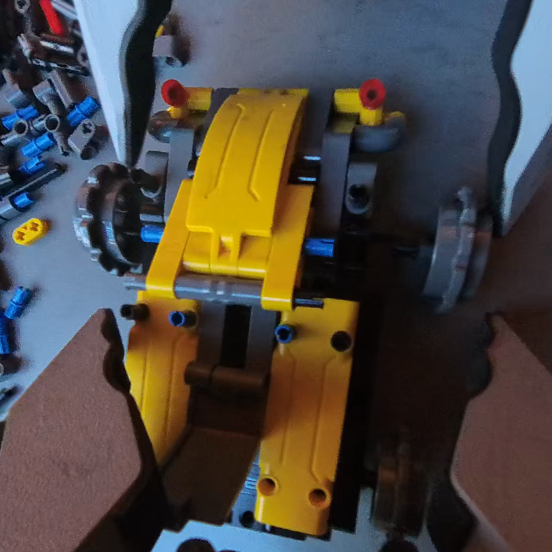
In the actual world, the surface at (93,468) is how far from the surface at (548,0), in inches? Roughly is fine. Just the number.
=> 5
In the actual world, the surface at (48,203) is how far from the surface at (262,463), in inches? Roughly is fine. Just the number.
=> 6
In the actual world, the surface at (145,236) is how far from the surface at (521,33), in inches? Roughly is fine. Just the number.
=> 4
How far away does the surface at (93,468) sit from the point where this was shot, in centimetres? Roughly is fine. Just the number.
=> 7
